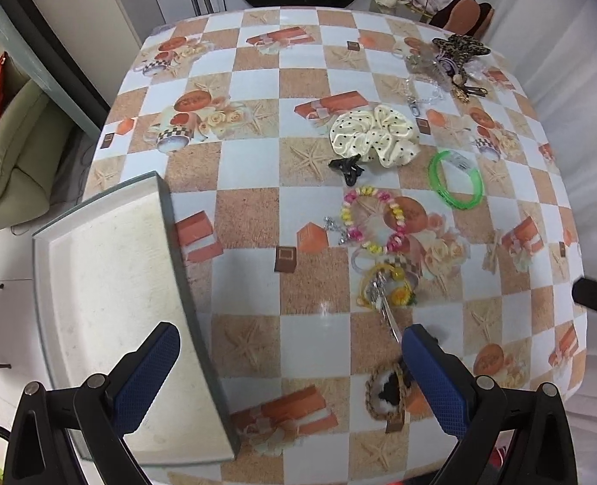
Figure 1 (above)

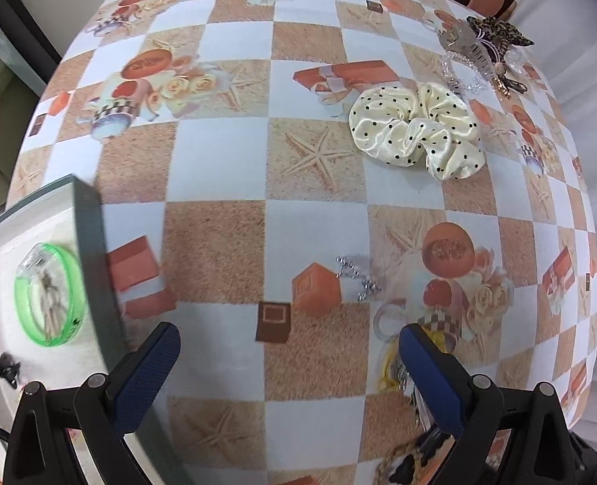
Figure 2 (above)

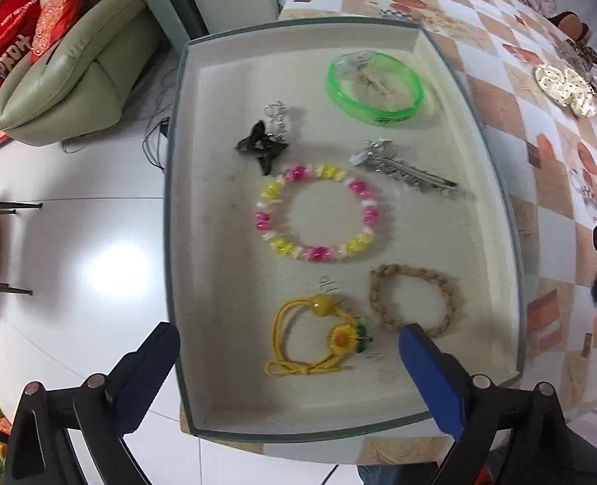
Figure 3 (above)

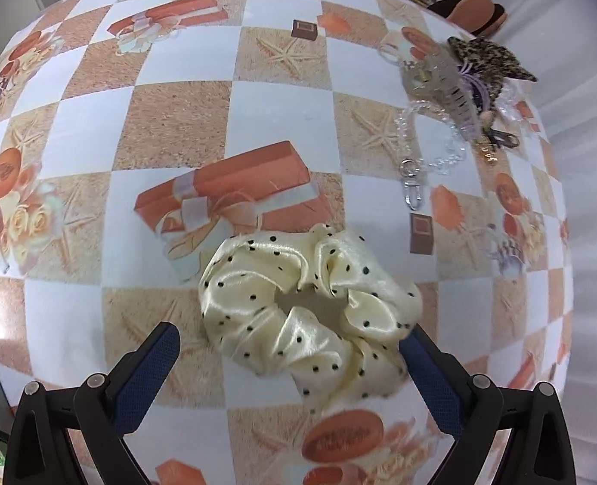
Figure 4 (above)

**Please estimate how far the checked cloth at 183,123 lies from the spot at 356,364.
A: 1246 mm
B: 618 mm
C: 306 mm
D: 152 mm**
D: 152 mm

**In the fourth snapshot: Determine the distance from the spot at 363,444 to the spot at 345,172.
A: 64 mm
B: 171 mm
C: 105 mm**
B: 171 mm

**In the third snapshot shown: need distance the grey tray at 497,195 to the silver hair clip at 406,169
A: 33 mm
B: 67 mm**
B: 67 mm

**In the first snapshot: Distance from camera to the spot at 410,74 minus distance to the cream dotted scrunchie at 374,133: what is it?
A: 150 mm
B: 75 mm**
B: 75 mm

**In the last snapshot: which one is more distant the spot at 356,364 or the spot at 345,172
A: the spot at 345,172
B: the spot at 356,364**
A: the spot at 345,172

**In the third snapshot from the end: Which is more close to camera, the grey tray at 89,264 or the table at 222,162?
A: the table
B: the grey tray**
B: the grey tray

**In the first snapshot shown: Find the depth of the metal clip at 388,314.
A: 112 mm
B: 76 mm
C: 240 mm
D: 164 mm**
C: 240 mm

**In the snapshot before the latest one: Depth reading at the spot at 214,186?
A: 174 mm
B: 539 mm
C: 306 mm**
A: 174 mm

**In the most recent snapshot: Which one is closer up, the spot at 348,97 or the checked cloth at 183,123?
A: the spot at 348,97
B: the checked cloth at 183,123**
B: the checked cloth at 183,123

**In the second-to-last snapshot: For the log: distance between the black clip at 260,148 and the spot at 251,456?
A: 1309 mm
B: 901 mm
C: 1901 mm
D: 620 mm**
B: 901 mm

